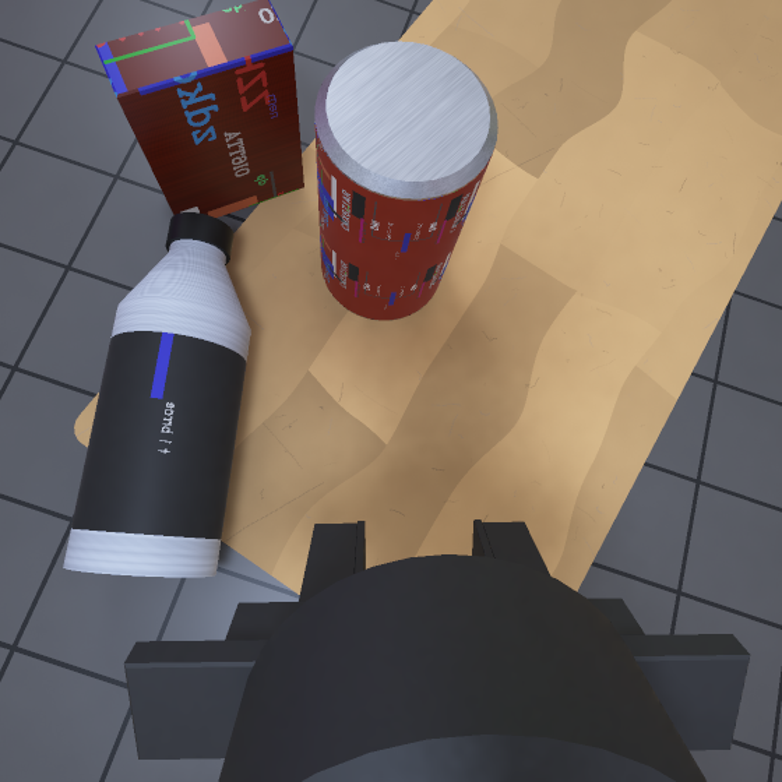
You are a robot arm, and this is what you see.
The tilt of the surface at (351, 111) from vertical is 90°.
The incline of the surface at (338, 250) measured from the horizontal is 90°.
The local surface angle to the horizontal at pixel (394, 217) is 90°.
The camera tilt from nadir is 16°.
